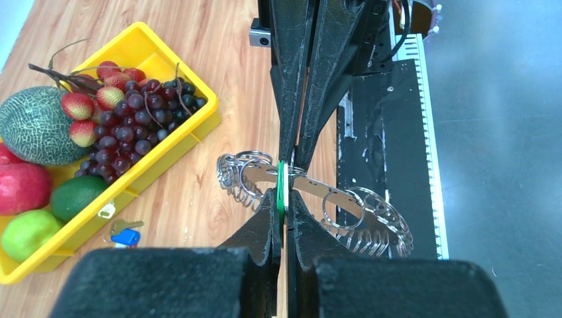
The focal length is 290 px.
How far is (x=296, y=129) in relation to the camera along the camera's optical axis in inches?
5.42

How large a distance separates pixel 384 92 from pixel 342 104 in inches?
2.44

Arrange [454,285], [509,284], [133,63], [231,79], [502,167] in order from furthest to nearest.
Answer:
1. [133,63]
2. [231,79]
3. [502,167]
4. [509,284]
5. [454,285]

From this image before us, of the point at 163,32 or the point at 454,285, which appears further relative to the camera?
the point at 163,32

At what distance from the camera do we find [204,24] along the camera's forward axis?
54.4cm

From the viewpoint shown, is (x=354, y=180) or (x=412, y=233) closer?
(x=412, y=233)

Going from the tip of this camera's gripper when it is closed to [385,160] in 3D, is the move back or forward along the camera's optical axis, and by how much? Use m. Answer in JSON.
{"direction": "forward", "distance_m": 0.238}

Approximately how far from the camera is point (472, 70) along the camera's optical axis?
40.9 centimetres

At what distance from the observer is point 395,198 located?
14.48 inches

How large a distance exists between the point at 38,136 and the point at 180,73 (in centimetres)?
21.0

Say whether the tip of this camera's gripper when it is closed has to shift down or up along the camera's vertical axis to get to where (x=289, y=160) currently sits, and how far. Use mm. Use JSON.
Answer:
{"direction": "up", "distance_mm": 18}

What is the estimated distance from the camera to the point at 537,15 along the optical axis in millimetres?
419

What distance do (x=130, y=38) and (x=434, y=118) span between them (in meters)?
0.509

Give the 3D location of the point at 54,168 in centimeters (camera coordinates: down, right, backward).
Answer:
(1.1, -37.0, -45.2)

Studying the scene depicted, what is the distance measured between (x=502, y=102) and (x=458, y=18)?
0.156m

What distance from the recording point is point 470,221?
343mm

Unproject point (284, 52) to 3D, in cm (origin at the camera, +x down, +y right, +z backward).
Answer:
(-5.0, -0.1, -13.0)

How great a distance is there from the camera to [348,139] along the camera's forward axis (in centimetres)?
41.1

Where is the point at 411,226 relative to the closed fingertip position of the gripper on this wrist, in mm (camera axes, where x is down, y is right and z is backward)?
(63, 156, -203)

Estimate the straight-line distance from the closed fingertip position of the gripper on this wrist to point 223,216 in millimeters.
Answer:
277

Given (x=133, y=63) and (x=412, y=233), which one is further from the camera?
(x=133, y=63)

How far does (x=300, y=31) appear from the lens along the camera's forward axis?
0.418ft

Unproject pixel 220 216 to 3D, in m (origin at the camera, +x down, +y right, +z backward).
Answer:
(0.078, -0.093, -0.406)

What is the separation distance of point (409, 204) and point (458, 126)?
0.129 meters

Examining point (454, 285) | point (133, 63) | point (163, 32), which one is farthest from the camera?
point (163, 32)

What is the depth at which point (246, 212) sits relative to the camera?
15.84 inches

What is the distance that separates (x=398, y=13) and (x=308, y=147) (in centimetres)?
44.5
